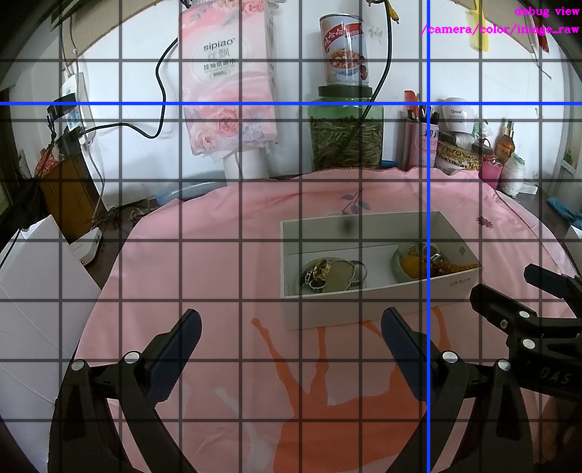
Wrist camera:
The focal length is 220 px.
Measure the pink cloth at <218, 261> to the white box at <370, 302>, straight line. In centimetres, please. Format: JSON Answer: {"answer_cm": 17.3}
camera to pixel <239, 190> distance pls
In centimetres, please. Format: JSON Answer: {"answer_cm": 31.3}
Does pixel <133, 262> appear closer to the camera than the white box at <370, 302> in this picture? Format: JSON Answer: {"answer": false}
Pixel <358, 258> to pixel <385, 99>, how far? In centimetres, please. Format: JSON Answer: {"answer_cm": 31.5}
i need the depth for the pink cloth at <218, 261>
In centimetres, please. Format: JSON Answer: {"answer_cm": 25.0}
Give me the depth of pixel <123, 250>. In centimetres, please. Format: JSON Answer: {"answer_cm": 25.7}
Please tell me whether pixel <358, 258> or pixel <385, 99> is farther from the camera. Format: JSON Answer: {"answer": "pixel <385, 99>"}
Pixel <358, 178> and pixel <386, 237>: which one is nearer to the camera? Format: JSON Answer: {"answer": "pixel <386, 237>"}
